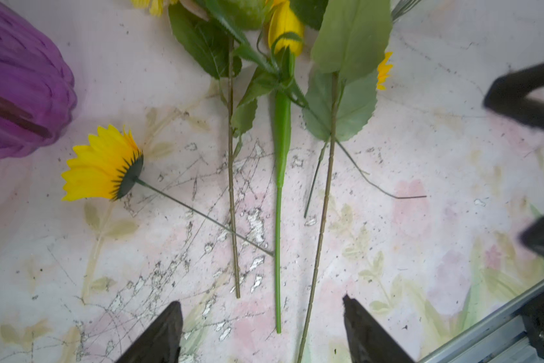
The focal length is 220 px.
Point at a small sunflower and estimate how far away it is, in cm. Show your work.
Position in the image: (102, 165)
Endpoints: (102, 127), (102, 198)
Apparent size = 198 - 127 = 71 px
Actual size ~ 5.1 cm
Depth = focal length * actual size / apparent size = 220 * 5.1 / 71 = 15.8 cm
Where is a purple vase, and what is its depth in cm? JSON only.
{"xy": [8, 84], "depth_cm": 13.9}
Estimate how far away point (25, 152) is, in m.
0.174
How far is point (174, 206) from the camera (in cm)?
21.4
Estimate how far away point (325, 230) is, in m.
0.244
